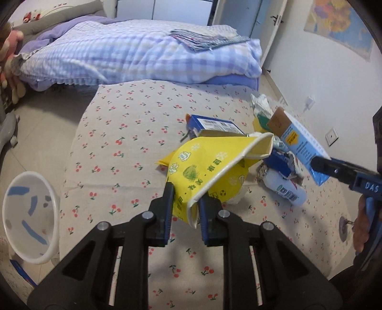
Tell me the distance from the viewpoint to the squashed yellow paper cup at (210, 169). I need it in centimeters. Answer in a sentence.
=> The camera sees the squashed yellow paper cup at (210, 169) at a depth of 10.8 cm.
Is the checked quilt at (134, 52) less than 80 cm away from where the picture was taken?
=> yes
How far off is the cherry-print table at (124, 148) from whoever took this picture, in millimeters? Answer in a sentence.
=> The cherry-print table at (124, 148) lies at roughly 233 mm from the camera.
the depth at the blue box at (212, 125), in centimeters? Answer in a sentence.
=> Looking through the camera, the blue box at (212, 125) is about 23.6 cm away.
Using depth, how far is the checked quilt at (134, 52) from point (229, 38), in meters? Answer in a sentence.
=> Measured in 3D, the distance from the checked quilt at (134, 52) to point (229, 38) is 0.310 m.
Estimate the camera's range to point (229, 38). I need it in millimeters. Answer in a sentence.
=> The distance from the camera to point (229, 38) is 344 mm.
